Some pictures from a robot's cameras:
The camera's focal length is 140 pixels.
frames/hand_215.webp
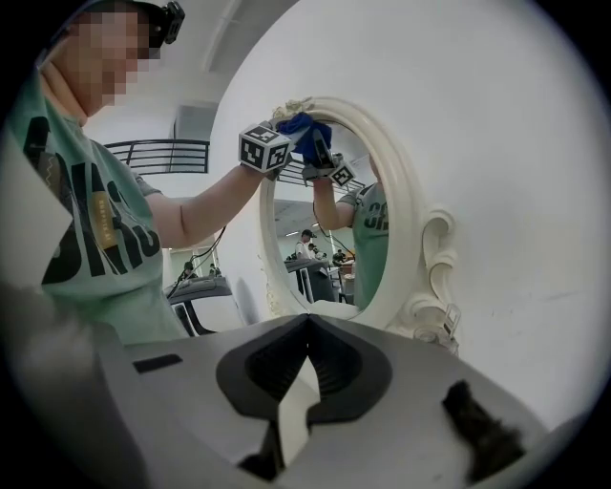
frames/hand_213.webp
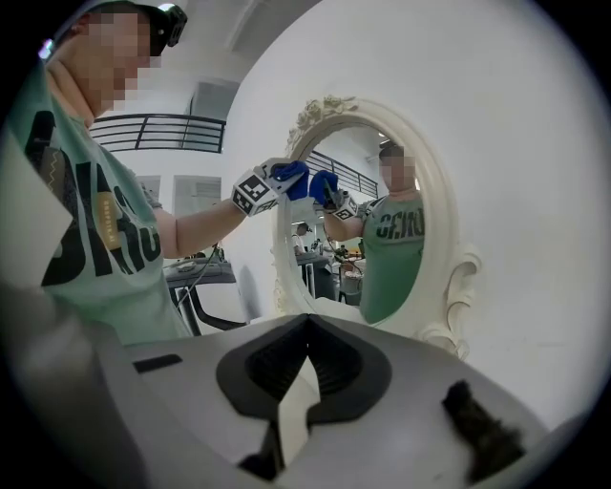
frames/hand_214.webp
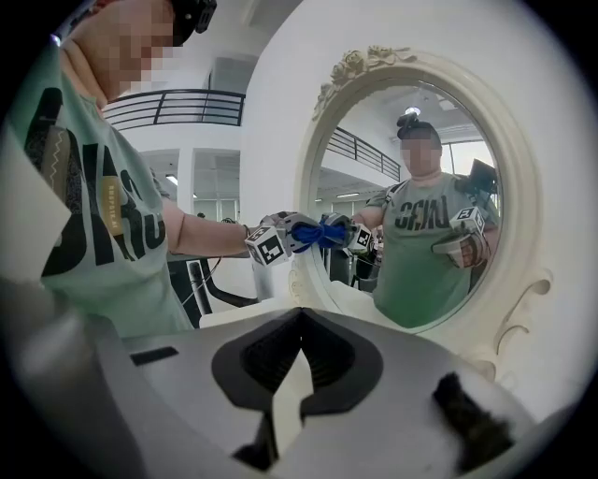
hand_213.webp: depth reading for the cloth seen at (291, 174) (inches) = 13.5
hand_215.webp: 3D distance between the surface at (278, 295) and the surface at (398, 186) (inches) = 20.2
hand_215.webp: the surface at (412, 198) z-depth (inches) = 6.8
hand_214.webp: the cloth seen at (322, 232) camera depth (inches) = 14.7
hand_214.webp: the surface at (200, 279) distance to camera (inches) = 24.9
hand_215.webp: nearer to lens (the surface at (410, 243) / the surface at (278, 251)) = surface at (410, 243)
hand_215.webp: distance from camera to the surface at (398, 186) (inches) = 7.2
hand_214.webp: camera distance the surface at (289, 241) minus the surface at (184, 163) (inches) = -46.2
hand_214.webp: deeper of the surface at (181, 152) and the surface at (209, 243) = surface at (181, 152)
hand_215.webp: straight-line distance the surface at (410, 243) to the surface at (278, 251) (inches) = 18.4
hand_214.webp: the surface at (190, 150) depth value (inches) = 61.5
